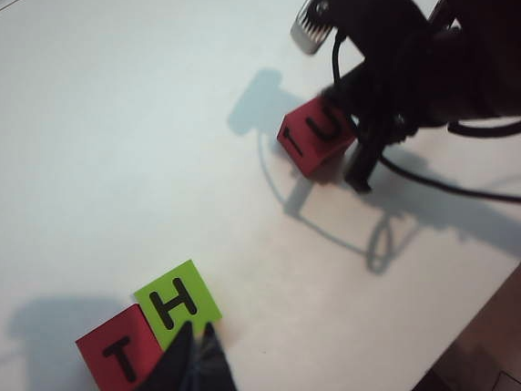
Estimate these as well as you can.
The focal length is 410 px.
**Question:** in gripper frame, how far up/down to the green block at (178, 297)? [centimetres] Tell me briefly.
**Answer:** Shift 16.1cm down.

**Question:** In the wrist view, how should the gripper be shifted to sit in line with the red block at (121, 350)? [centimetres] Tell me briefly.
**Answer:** 7.8cm left and 18.4cm down, roughly.

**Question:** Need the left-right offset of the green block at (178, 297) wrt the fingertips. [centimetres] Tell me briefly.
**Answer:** About 3.8cm left.

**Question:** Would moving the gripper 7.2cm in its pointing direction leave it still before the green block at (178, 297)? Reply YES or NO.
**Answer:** YES

